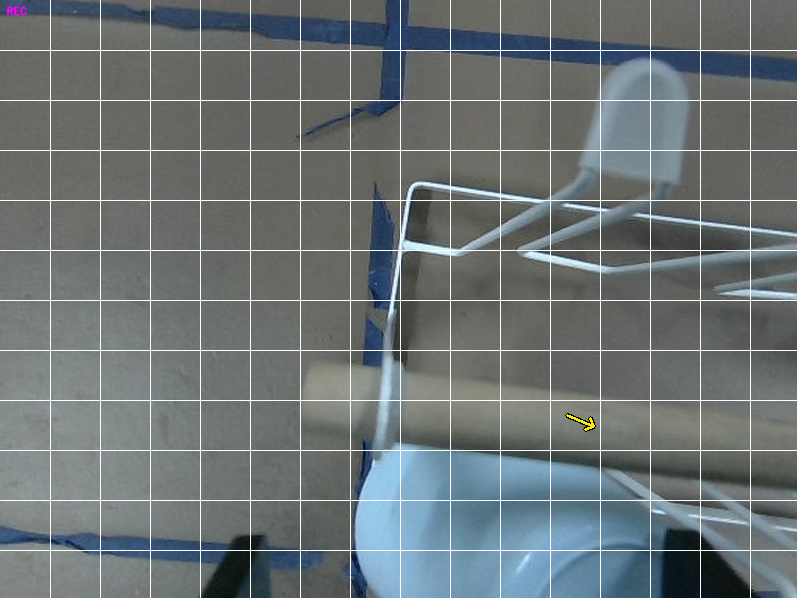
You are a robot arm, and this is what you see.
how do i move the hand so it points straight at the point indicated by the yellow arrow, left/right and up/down 2.0cm right, 4.3cm up
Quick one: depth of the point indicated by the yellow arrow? About 11.6cm
